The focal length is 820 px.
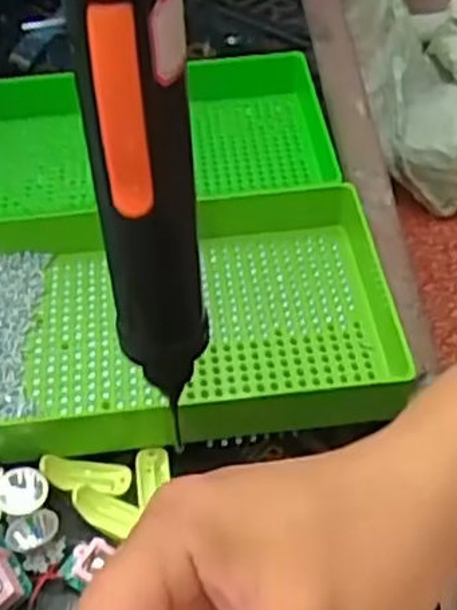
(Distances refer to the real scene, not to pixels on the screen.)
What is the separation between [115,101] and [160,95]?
0.016 meters

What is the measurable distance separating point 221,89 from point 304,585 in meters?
0.433

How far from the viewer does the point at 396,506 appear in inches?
8.80

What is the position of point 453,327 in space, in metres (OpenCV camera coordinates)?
(0.223, 0.023, 0.808)

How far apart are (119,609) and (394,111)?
78.4 centimetres

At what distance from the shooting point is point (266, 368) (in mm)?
419

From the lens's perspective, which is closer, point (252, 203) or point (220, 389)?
point (220, 389)

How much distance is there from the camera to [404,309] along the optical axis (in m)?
0.449

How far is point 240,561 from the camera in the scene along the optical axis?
216 mm

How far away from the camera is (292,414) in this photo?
1.255 feet

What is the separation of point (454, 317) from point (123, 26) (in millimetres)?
652

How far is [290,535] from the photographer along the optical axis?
21.8 centimetres

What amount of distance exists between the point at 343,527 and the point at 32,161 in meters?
0.394

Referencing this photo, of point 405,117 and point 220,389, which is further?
point 405,117

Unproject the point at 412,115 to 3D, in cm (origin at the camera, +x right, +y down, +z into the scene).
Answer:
(19.9, -20.3, 90.8)

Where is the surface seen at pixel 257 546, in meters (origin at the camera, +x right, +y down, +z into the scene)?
(0.008, 0.065, 0.217)

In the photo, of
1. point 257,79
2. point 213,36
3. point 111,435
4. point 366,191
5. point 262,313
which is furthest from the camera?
point 213,36

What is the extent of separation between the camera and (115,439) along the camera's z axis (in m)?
0.384

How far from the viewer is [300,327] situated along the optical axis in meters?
0.437

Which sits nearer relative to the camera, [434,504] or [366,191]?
[434,504]

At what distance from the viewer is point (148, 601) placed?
8.41 inches

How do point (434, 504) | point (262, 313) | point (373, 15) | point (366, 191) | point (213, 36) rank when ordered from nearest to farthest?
1. point (434, 504)
2. point (262, 313)
3. point (366, 191)
4. point (213, 36)
5. point (373, 15)
